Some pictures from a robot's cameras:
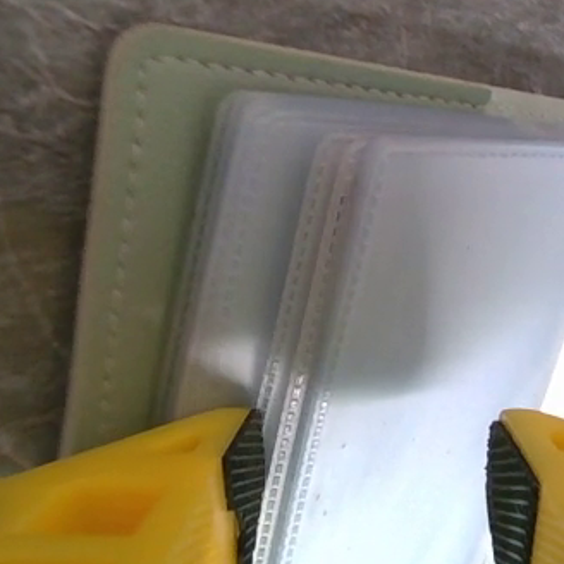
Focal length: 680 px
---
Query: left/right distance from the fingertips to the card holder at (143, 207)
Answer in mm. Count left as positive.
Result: +28
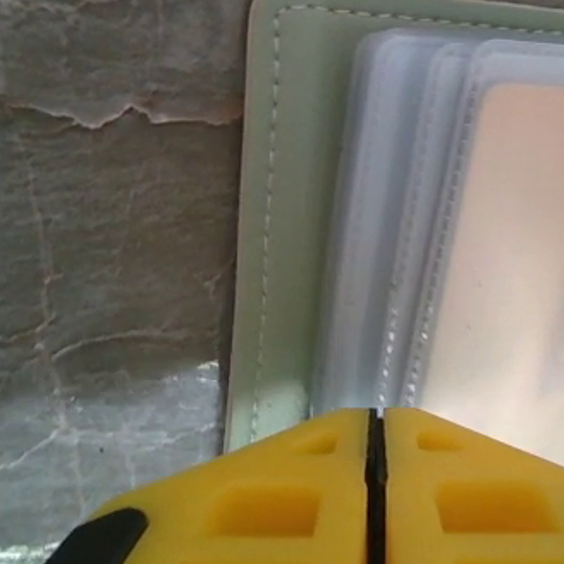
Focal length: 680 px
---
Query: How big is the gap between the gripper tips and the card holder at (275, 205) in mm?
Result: 35
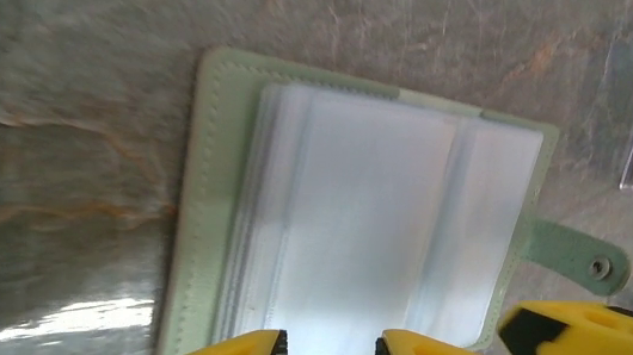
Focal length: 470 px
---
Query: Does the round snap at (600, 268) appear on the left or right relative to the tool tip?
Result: right
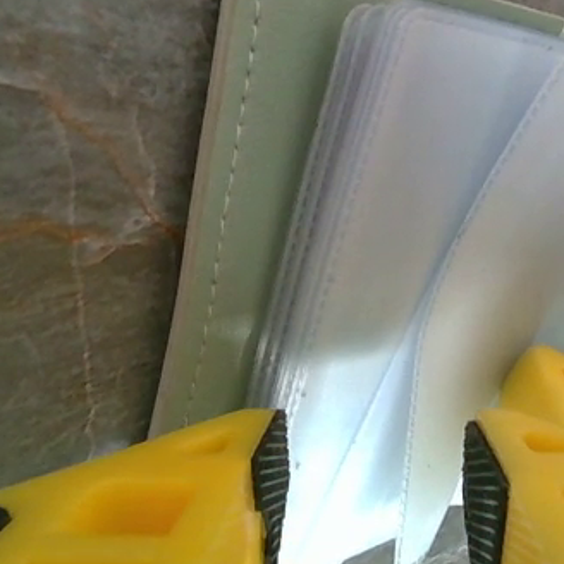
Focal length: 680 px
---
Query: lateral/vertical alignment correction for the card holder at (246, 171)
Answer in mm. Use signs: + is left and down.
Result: (+17, -36)
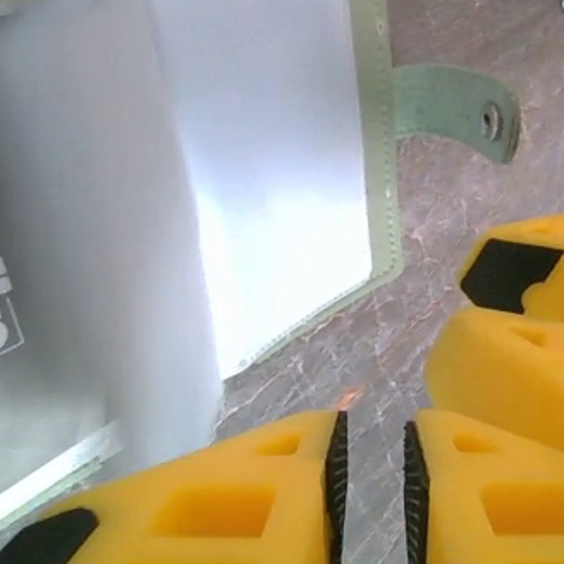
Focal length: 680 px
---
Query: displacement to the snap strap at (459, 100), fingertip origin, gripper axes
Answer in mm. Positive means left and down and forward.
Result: (-23, -13, +108)
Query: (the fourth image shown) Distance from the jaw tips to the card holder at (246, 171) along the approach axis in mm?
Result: 11
